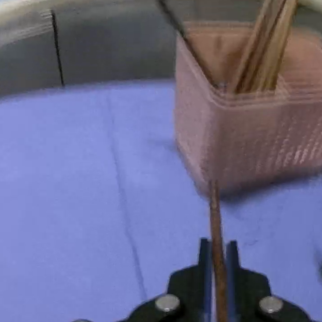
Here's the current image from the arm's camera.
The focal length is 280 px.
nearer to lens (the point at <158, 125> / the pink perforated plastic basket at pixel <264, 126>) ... the pink perforated plastic basket at pixel <264, 126>
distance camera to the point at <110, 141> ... 301 millimetres
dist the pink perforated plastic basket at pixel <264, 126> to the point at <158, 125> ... 150 millimetres
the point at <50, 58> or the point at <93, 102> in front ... the point at <93, 102>
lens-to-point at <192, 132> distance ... 236 millimetres
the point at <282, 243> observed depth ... 211 millimetres
